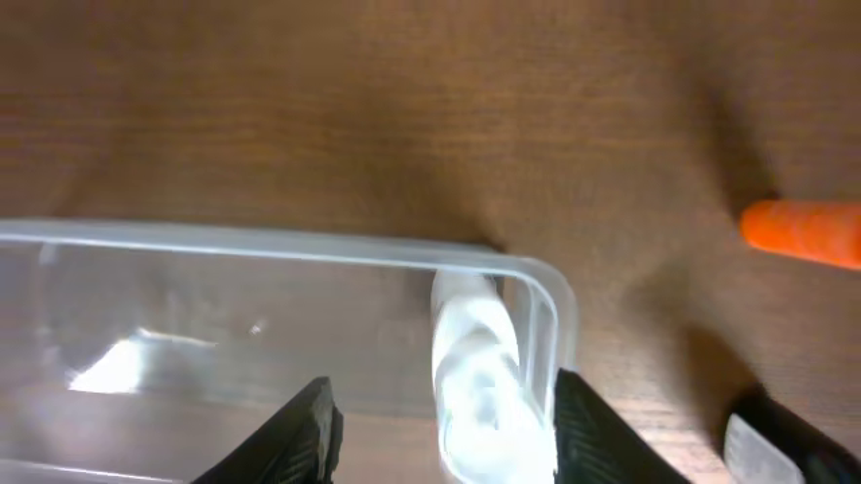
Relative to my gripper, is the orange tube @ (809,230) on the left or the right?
Right.
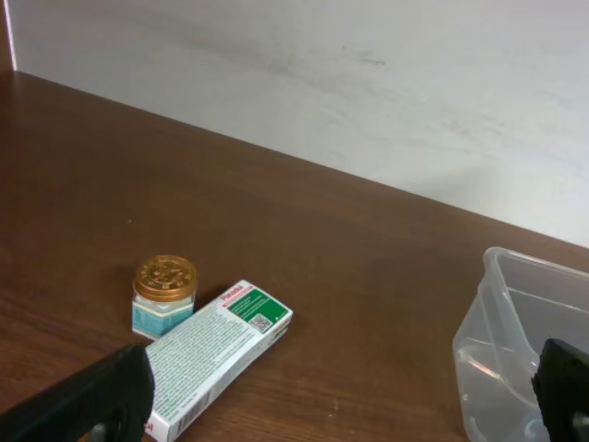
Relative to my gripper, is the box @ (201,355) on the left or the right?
Left.
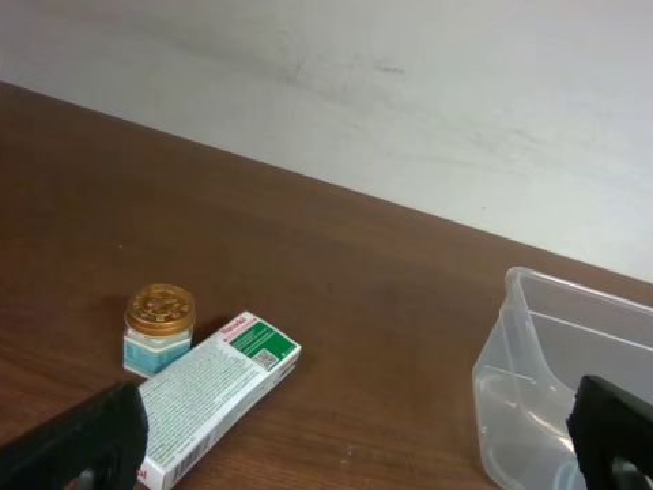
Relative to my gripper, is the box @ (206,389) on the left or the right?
Left.
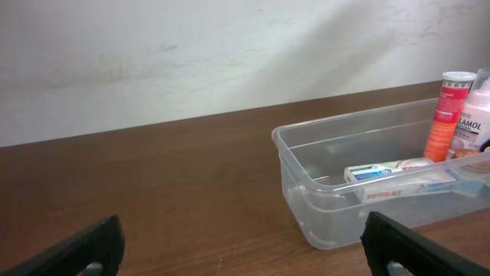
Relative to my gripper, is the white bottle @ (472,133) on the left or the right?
Right.
